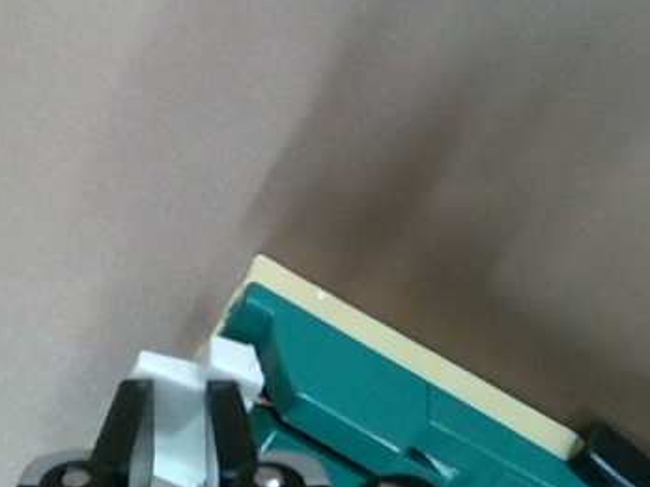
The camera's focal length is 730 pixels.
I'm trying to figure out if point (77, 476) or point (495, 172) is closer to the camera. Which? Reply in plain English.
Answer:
Point (77, 476).
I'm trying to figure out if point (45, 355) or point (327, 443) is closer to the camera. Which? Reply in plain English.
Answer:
Point (327, 443).
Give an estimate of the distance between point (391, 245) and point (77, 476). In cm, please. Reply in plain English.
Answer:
About 10.2 centimeters.
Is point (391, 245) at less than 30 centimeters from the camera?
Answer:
yes
